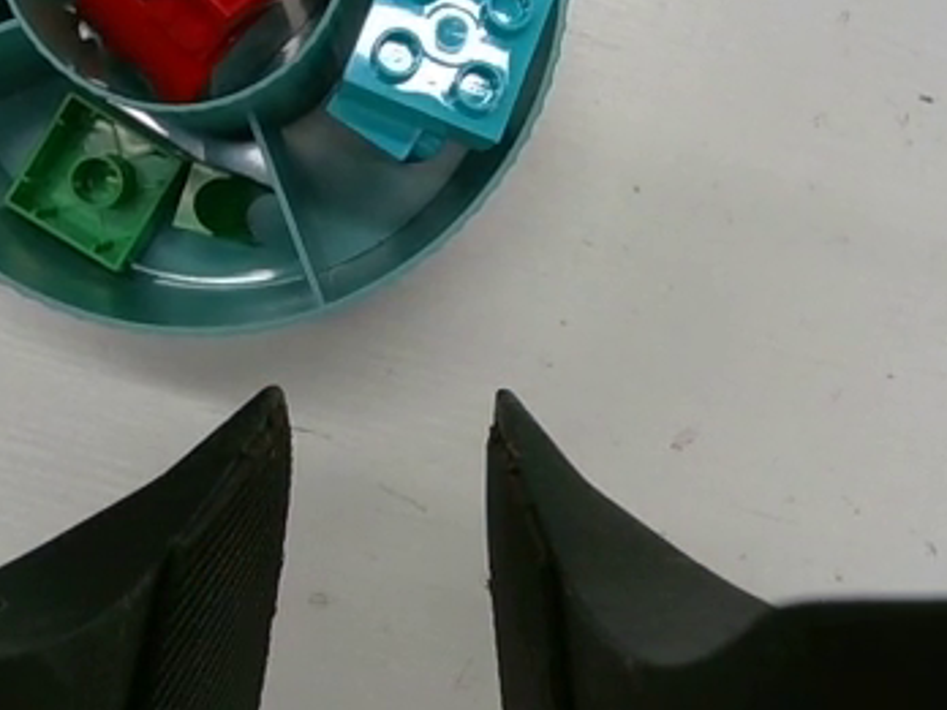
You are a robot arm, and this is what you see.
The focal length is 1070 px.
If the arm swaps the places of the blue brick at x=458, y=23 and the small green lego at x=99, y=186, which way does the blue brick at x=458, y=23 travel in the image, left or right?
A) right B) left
B
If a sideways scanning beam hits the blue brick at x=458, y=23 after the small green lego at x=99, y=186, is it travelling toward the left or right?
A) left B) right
B
